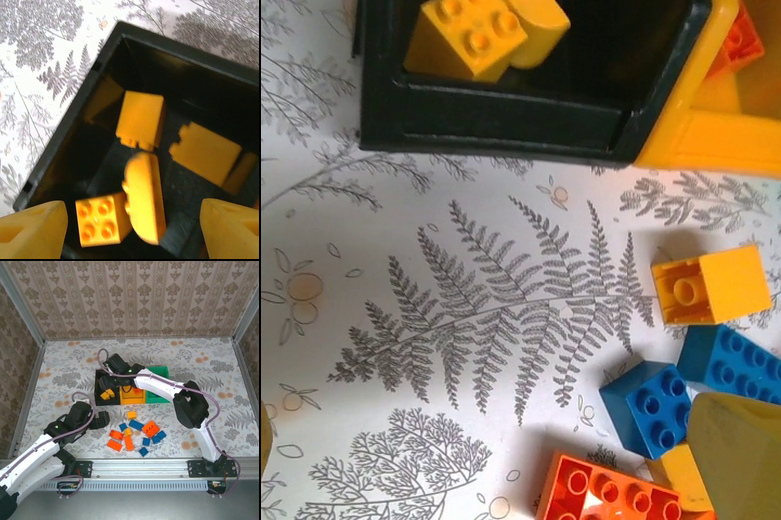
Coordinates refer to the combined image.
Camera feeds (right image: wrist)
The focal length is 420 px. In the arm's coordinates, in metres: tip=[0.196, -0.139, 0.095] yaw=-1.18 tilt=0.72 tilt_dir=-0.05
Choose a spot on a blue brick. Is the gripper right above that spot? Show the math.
Blue brick: at (743, 369)
Going straight down, the gripper lands at: (405, 381)
Error right in the image ≈ 0.162 m
Error up in the image ≈ 0.000 m
Image right, in the arm's axes = (cos(yaw), sin(yaw)) = (cos(-1.18), sin(-1.18)) = (0.381, -0.925)
Image up, in the arm's axes = (-sin(yaw), cos(yaw)) = (0.925, 0.381)
Move = error right × image right + error up × image up = 0.162 × (0.381, -0.925) + 0.000 × (0.925, 0.381) = (0.062, -0.150) m
Goal = tip + move = (0.196, -0.139) + (0.062, -0.150) = (0.258, -0.289) m
Length of the move = √(0.062² + (-0.150)²) = 0.162 m
Lined up (within 0.02 m)? 0.162 ≥ 0.02, so no
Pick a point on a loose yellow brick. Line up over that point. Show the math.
Loose yellow brick: at (712, 284)
Going straight down, the gripper lands at: (405, 381)
Error right in the image ≈ 0.133 m
Error up in the image ≈ 0.039 m
Image right, in the arm's axes = (cos(yaw), sin(yaw)) = (cos(-1.18), sin(-1.18)) = (0.381, -0.925)
Image up, in the arm's axes = (-sin(yaw), cos(yaw)) = (0.925, 0.381)
Move = error right × image right + error up × image up = 0.133 × (0.381, -0.925) + 0.039 × (0.925, 0.381) = (0.087, -0.108) m
Goal = tip + move = (0.196, -0.139) + (0.087, -0.108) = (0.283, -0.247) m
Length of the move = √(0.087² + (-0.108)²) = 0.139 m
Already lined up (within 0.02 m)? 0.139 ≥ 0.02, so no
